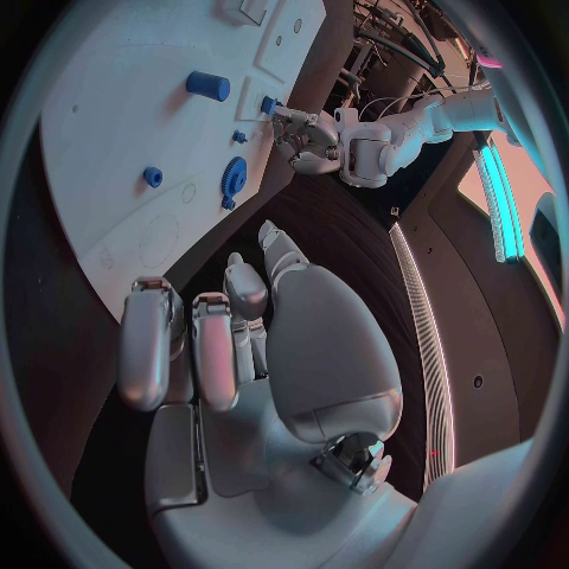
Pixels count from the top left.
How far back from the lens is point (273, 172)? 458 mm.
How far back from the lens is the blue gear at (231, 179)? 239 mm.
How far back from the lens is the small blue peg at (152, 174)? 94 mm.
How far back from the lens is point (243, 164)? 244 mm.
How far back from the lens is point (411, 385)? 910 mm.
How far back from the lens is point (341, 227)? 1555 mm.
